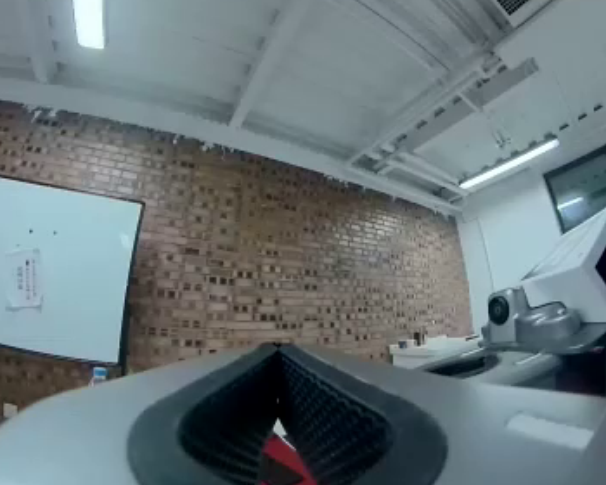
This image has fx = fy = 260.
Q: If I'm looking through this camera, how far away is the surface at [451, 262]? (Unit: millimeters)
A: 3549 mm
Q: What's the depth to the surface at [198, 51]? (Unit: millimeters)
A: 1618 mm
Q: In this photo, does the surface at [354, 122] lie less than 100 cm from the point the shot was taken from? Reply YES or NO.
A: NO
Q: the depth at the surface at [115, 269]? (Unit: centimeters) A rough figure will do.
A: 120 cm
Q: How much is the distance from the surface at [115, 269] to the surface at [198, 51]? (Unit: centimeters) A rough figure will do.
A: 171 cm
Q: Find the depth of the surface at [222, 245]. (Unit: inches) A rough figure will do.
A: 74 in
